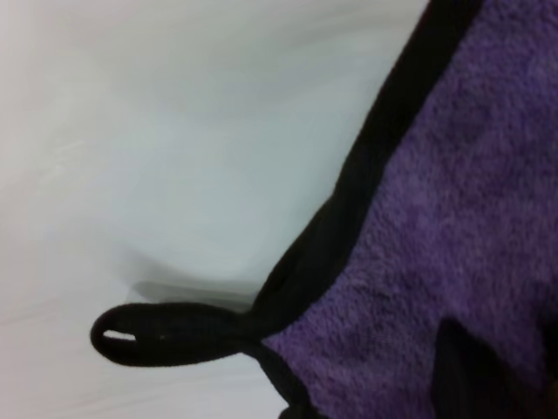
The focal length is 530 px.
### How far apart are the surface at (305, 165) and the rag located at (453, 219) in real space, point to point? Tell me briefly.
The distance is about 3.8 centimetres.

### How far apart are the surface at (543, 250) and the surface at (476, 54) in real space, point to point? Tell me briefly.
The distance is about 4.5 centimetres.

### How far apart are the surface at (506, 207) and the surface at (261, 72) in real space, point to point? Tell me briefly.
The distance is about 6.5 centimetres.

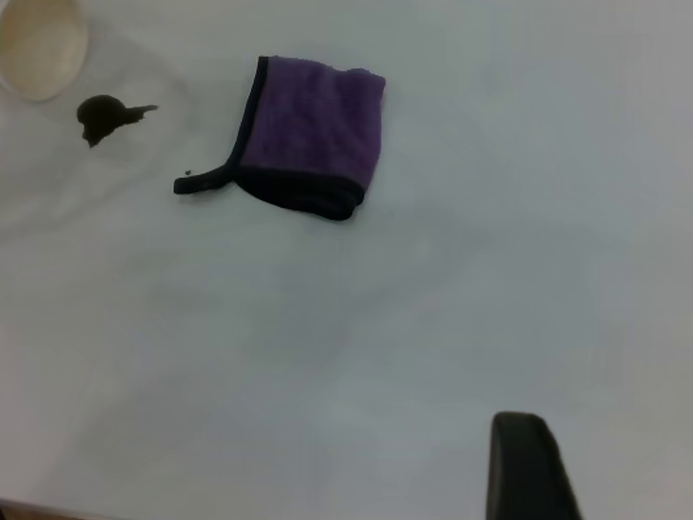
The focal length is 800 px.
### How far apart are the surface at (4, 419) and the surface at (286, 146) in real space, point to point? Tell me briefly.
The distance is about 25.5 centimetres.

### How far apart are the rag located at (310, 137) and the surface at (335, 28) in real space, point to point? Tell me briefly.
The distance is about 11.9 centimetres.

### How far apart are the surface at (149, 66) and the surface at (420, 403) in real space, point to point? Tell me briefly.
The distance is about 33.9 centimetres.

